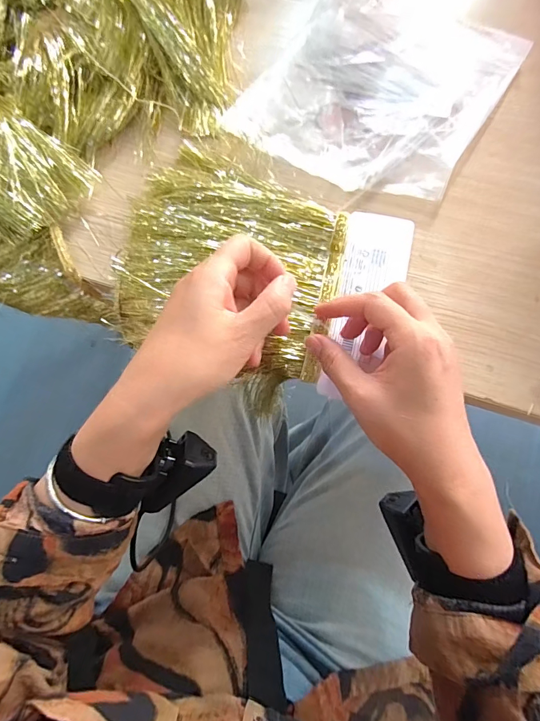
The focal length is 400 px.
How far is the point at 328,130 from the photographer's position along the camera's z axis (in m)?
0.377

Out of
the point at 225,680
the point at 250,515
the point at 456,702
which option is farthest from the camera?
the point at 250,515

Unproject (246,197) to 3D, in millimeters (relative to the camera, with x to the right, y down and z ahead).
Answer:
(-21, -139, 336)

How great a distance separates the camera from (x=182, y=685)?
0.332 metres

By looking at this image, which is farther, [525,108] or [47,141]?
[525,108]

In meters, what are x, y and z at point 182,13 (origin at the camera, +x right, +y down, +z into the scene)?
(-0.085, -0.335, 0.379)

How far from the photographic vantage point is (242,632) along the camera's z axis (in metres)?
0.376

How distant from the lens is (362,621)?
1.412 ft

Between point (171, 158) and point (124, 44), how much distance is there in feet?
0.340

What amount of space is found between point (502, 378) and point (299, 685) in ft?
1.069

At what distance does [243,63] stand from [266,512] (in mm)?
543

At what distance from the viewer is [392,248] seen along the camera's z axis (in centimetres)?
34.1

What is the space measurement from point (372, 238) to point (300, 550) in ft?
1.164

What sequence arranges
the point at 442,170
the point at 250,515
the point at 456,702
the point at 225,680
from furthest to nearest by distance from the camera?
the point at 250,515, the point at 442,170, the point at 225,680, the point at 456,702

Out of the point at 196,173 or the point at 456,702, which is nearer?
the point at 456,702

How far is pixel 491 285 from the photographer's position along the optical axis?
35.6 centimetres

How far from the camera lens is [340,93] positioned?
386mm

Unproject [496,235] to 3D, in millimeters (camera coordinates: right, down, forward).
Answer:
(204, -113, 364)

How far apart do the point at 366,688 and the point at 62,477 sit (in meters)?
0.376

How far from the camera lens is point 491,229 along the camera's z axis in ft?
1.198

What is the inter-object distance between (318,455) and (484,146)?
0.411m

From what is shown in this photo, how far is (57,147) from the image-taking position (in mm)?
352

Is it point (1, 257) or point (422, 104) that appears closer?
point (1, 257)
